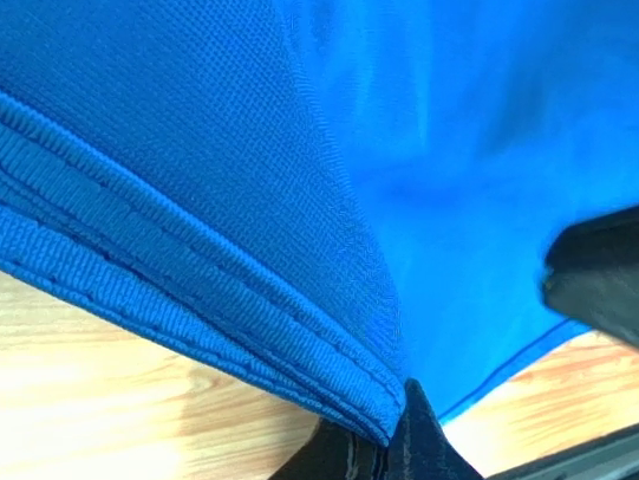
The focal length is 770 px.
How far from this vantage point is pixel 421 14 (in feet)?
0.596

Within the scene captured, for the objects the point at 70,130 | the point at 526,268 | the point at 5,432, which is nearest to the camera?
the point at 70,130

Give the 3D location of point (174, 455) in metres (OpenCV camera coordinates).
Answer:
(-0.039, 0.058, 0.206)

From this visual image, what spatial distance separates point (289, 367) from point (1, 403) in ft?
0.271

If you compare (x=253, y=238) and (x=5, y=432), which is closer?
(x=253, y=238)

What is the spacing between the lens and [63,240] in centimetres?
11.1

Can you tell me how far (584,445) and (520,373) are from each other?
129 mm

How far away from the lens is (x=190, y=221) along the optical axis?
0.369 ft

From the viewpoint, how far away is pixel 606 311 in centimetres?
16.6

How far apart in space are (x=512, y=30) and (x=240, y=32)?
0.112 m

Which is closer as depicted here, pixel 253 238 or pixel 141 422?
pixel 253 238

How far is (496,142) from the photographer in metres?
0.220

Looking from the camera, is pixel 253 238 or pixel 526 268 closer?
pixel 253 238

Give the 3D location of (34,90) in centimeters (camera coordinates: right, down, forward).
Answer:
(-3.7, -1.9, 10.4)

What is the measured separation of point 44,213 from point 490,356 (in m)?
0.201

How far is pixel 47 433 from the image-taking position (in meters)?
0.177

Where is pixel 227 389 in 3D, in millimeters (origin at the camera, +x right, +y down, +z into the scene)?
(-24, 40, 206)

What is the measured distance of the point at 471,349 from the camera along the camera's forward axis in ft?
0.871

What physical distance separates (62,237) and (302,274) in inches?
1.43

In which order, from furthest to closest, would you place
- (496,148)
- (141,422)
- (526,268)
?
1. (526,268)
2. (496,148)
3. (141,422)

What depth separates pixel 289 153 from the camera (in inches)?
4.76

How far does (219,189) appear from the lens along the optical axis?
4.55 inches
